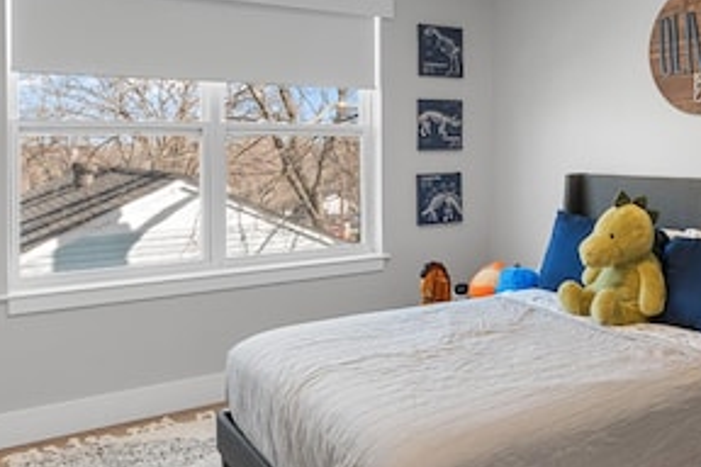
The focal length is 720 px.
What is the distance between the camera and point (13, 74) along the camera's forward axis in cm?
348

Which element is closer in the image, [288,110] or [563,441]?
[563,441]

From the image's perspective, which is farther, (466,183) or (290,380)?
(466,183)

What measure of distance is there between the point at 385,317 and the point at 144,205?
58.9 inches

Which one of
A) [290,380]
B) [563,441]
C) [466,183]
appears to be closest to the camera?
[563,441]

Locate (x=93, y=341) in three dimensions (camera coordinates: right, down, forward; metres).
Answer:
(-1.13, 0.47, 3.67)

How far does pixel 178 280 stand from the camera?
3.79m

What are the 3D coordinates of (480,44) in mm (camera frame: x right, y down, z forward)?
(831, -1200, 4391)

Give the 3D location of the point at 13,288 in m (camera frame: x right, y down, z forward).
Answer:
(-1.43, 0.21, 3.57)

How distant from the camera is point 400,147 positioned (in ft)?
13.9

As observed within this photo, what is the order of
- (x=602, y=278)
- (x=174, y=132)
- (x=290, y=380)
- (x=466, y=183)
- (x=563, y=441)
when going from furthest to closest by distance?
(x=466, y=183)
(x=174, y=132)
(x=602, y=278)
(x=290, y=380)
(x=563, y=441)

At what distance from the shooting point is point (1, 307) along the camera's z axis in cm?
351

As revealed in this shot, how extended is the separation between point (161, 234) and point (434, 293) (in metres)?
1.46

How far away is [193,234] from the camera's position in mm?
3920

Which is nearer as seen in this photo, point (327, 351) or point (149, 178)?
point (327, 351)

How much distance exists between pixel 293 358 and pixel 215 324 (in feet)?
4.87

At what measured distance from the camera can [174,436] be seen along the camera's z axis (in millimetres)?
3497

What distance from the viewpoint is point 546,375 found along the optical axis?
217cm

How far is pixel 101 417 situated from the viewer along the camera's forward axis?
370 cm

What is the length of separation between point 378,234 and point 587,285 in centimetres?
158

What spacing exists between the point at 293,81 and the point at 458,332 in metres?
1.82

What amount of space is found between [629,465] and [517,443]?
1.33ft

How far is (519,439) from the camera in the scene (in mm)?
1846
